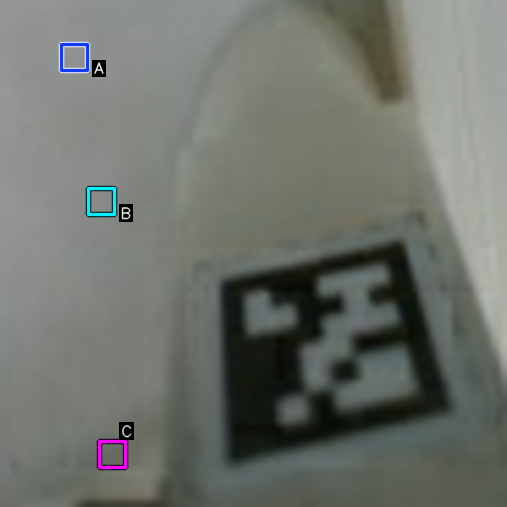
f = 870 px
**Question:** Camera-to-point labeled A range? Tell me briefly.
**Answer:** Around 13.7 centimeters.

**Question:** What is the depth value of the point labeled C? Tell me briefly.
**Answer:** It's 15.5 centimeters away.

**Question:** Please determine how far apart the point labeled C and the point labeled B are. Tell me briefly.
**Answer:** 2.7 centimeters or so.

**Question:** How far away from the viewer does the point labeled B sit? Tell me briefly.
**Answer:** It's about 14.3 centimeters away.

